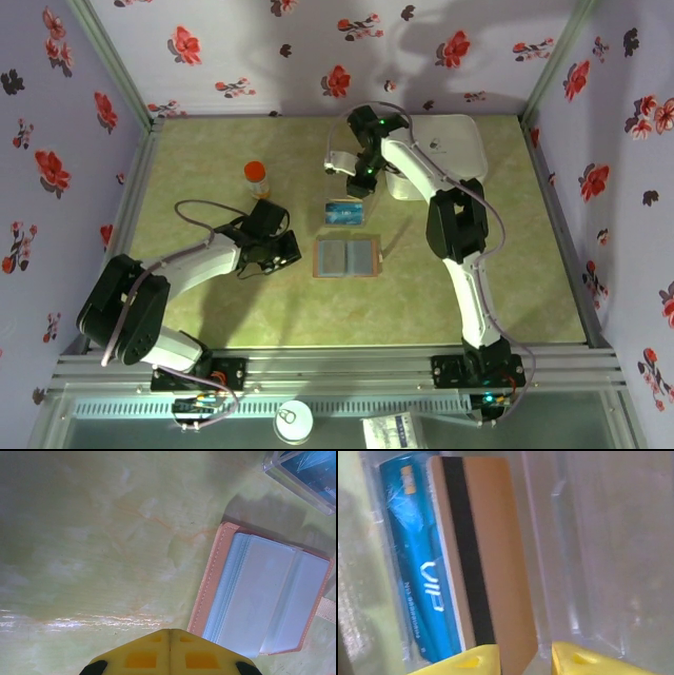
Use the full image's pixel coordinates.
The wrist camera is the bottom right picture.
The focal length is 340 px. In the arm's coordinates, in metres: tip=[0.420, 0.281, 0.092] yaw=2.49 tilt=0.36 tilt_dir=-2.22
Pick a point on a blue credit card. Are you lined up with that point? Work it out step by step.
Blue credit card: pixel (416, 569)
Where the gripper would land: (525, 599)
Error right in the image ≈ -0.046 m
Error up in the image ≈ 0.015 m
Image right, in the arm's axes = (cos(yaw), sin(yaw)) = (cos(2.49), sin(2.49)) = (-0.795, 0.606)
Image up, in the arm's axes = (-sin(yaw), cos(yaw)) = (-0.606, -0.795)
Move = error right × image right + error up × image up = -0.046 × (-0.795, 0.606) + 0.015 × (-0.606, -0.795) = (0.027, -0.040) m
Goal = tip + move = (0.420, 0.281) + (0.027, -0.040) = (0.447, 0.241) m
Distance to move = √(0.027² + (-0.040)²) = 0.048 m
Lined up (within 0.02 m)? 0.048 ≥ 0.02, so no
